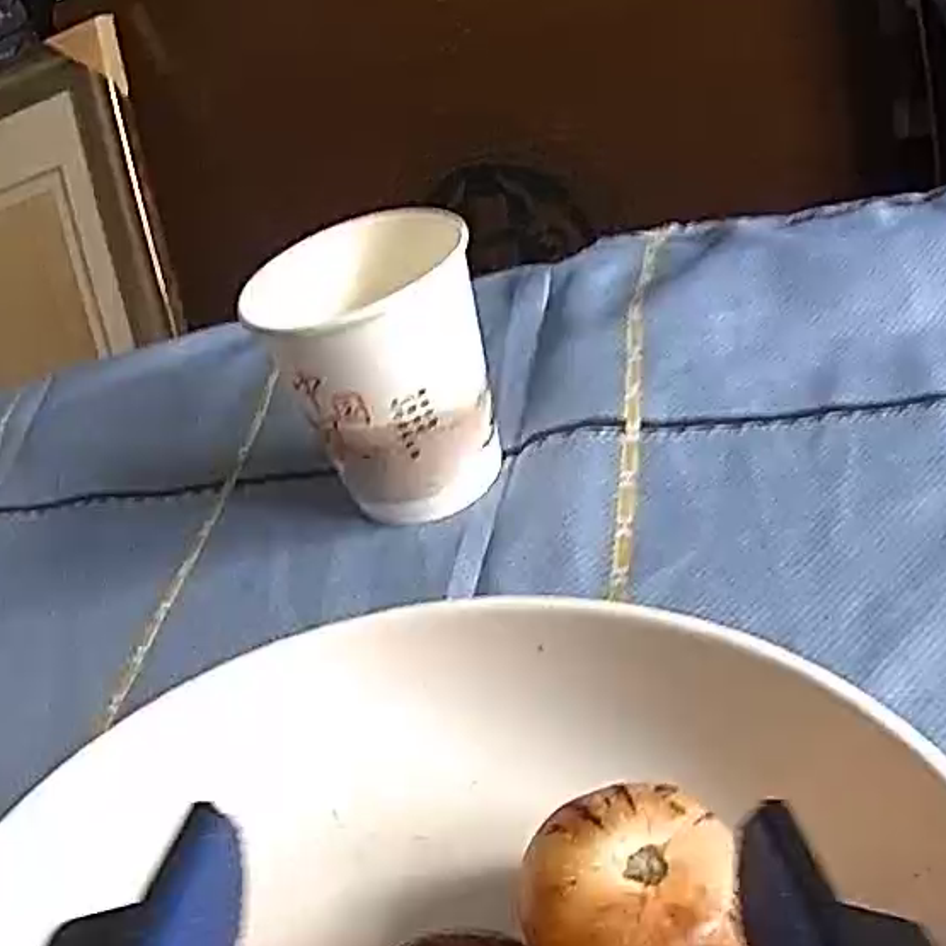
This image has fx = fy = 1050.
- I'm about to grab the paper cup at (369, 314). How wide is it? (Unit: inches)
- Something like 2.4 inches.
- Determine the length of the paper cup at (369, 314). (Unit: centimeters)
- About 10.3 centimeters, I think.
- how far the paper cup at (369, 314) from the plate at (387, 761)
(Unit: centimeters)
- approx 12.3 centimeters
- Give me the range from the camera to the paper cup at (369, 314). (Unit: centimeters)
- I'd estimate 28.8 centimeters.
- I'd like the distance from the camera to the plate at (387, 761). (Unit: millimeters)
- 255 millimeters.
